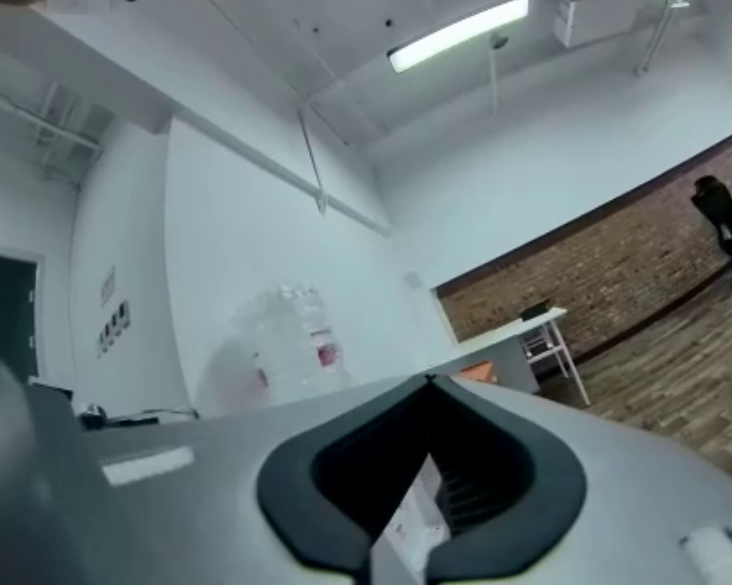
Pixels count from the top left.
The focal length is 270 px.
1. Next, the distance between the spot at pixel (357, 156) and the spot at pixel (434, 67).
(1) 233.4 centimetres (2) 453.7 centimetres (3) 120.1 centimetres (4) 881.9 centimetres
(3) 120.1 centimetres
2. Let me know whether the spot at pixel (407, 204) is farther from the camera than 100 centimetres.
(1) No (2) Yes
(2) Yes
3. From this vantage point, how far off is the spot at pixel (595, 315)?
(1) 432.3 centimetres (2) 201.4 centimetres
(2) 201.4 centimetres
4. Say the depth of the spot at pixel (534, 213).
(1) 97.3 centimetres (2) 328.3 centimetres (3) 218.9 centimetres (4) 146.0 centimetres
(3) 218.9 centimetres
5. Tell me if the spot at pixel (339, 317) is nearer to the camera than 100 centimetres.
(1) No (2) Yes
(1) No
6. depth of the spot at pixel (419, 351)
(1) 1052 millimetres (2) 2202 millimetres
(2) 2202 millimetres
